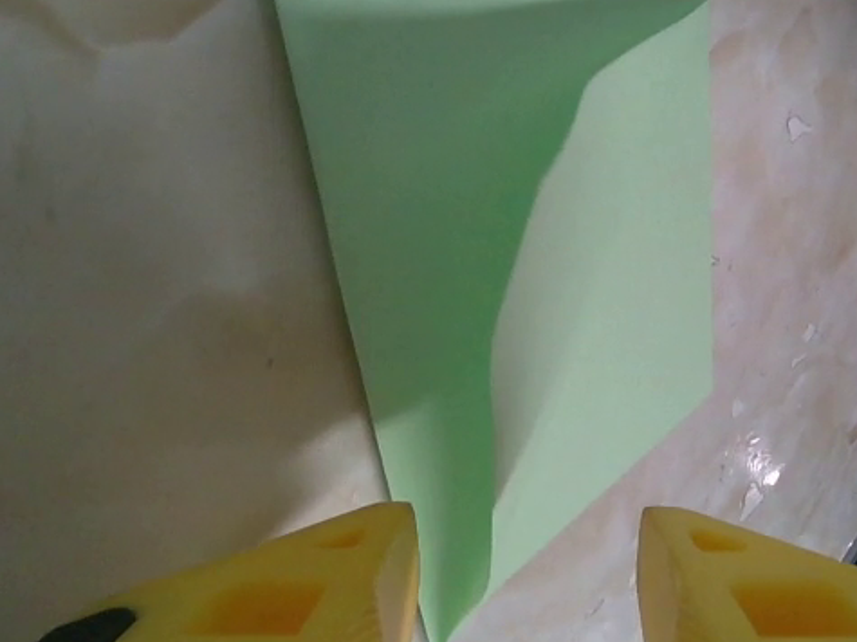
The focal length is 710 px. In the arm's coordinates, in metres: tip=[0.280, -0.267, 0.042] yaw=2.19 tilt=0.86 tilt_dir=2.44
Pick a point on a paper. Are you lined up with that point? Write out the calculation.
Paper: pixel (491, 13)
Going straight down, the gripper lands at: (399, 470)
Gap right in the picture ≈ 0.019 m
Gap up in the picture ≈ 0.068 m
Picture right, in the arm's axes = (cos(yaw), sin(yaw)) = (cos(2.19), sin(2.19)) = (-0.580, 0.814)
Picture up, in the arm's axes = (-sin(yaw), cos(yaw)) = (-0.814, -0.580)
Move = gap right × picture right + gap up × picture up = 0.019 × (-0.580, 0.814) + 0.068 × (-0.814, -0.580) = (-0.066, -0.024) m
New position = tip + move = (0.280, -0.267) + (-0.066, -0.024) = (0.214, -0.291) m
Length of the move = √((-0.066)² + (-0.024)²) = 0.070 m
Lined up (within 0.02 m)? 0.070 ≥ 0.02, so no
